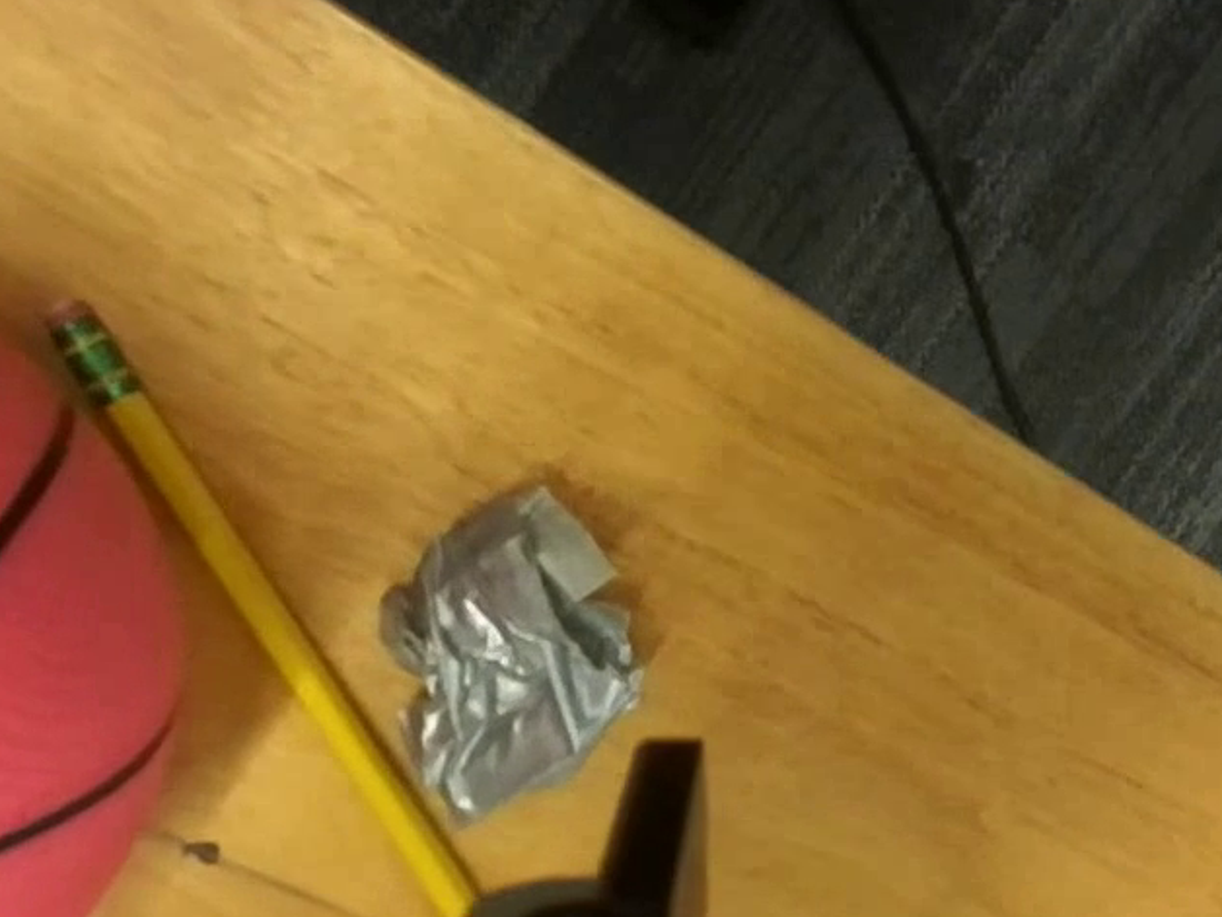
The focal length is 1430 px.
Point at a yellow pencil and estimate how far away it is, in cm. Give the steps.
Location: (271, 614)
Edges: (61, 312), (470, 912)
Size in pixels = √((470 - 61)² + (912 - 312)²) = 726 px
True size ≈ 12.8 cm
Depth = focal length · true size / size in pixels = 1430 · 12.8 / 726 = 25.2 cm
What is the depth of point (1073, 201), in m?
1.17
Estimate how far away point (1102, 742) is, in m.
0.30
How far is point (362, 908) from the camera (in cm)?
27.3
